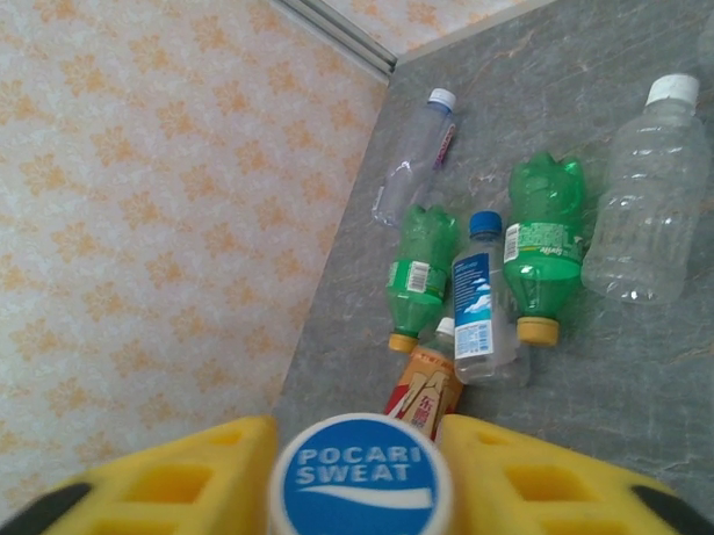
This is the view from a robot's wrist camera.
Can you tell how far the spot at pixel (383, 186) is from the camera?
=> about 56.9 cm
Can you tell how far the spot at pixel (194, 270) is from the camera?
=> about 70.5 cm
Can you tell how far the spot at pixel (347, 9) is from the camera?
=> about 73.0 cm
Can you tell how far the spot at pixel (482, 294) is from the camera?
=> about 38.6 cm
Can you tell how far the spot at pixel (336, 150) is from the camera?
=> about 80.7 cm
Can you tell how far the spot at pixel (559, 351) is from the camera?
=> about 37.2 cm
